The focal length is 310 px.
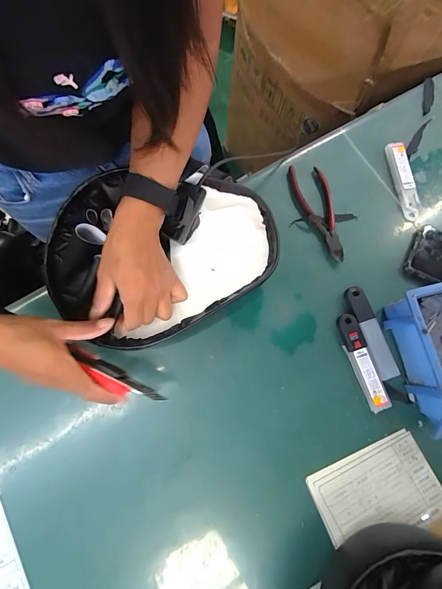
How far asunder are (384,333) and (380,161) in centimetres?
27.6

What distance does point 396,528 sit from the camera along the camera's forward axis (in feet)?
1.154

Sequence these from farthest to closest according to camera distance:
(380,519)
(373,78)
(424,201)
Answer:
(373,78)
(424,201)
(380,519)

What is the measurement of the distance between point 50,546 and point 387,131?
756mm

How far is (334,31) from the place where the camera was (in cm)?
62.0

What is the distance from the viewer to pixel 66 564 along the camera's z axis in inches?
14.45

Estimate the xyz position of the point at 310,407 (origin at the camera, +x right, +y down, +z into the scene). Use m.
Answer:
(0.118, 0.150, 0.411)

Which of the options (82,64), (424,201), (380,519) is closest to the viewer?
(82,64)

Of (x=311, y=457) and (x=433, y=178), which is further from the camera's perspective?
(x=433, y=178)

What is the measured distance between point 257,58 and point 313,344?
0.799 metres

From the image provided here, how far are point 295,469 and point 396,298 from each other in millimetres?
267

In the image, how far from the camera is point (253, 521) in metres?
0.383

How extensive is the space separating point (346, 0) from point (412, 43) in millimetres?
149

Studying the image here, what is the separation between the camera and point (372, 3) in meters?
0.569

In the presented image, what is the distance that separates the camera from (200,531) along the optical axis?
1.229 feet

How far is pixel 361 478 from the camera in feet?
1.296

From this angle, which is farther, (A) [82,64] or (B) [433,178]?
(B) [433,178]

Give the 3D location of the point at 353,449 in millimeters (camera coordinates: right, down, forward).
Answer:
(172, 201, 402)

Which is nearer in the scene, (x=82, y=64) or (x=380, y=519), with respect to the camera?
(x=82, y=64)

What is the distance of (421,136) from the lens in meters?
0.511

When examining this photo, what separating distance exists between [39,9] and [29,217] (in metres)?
0.333

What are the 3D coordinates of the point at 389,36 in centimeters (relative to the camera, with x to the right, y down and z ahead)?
(30.7, -47.3, 56.8)

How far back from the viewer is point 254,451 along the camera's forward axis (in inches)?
15.76
